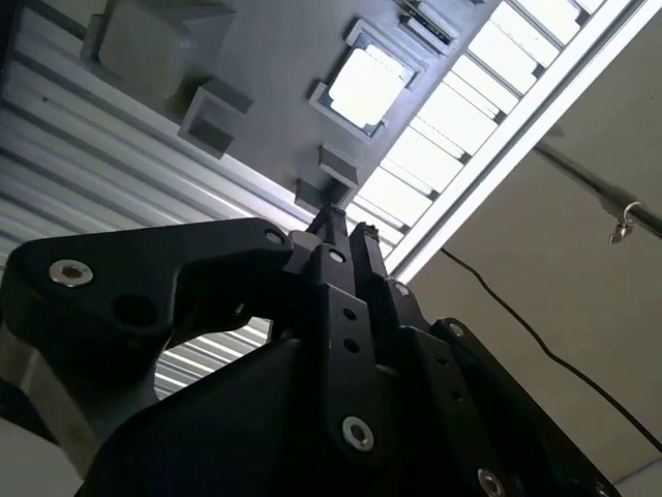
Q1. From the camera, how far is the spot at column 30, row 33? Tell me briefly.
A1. 28.1 cm, roughly.

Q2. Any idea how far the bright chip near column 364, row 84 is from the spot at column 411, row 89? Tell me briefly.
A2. My estimate is 3.6 cm.

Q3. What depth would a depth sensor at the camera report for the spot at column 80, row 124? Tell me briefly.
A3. The camera is 31.4 cm from the spot at column 80, row 124.

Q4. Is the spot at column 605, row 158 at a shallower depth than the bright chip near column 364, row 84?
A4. no

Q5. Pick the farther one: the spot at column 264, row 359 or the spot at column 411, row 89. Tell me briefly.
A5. It's the spot at column 411, row 89.

